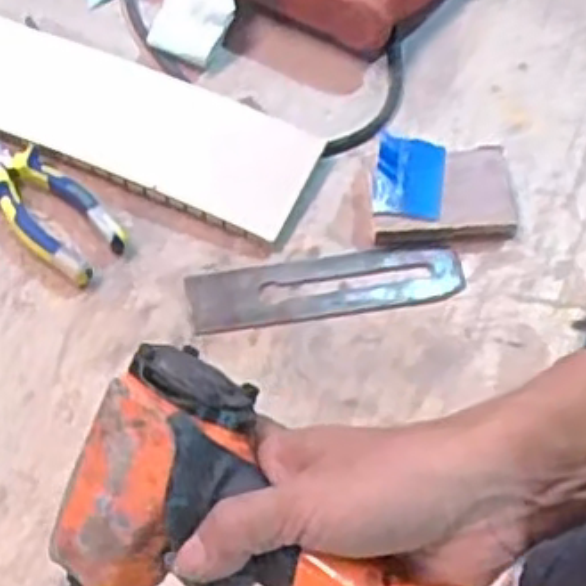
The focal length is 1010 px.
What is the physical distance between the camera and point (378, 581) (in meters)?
0.393

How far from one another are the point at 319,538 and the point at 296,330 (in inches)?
11.08

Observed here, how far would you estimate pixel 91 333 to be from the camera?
2.086 feet

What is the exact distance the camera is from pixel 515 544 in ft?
1.268

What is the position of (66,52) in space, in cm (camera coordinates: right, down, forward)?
(-16.9, -17.9, 75.2)

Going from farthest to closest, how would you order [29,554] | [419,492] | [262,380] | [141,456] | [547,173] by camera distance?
[547,173] → [262,380] → [29,554] → [141,456] → [419,492]

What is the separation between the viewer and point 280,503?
1.275 feet

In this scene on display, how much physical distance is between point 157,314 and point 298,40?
9.71 inches

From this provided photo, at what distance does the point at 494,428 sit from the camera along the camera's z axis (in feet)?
1.270

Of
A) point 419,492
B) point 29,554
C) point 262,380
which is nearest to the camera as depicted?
point 419,492

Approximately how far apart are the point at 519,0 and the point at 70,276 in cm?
41.1

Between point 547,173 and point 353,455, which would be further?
point 547,173

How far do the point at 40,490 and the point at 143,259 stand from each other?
0.172 m

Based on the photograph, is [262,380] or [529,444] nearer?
[529,444]

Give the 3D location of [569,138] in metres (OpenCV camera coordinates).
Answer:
(0.194, -0.109, 0.754)

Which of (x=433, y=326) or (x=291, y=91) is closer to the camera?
(x=433, y=326)

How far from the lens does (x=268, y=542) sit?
1.283 ft

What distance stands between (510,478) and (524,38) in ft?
1.632

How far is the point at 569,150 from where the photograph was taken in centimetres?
74.9

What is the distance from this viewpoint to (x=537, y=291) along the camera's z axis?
2.266ft

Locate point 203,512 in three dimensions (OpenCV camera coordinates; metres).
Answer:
(-0.037, 0.090, 0.412)

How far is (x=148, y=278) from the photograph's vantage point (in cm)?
66.4

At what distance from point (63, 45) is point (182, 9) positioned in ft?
0.303
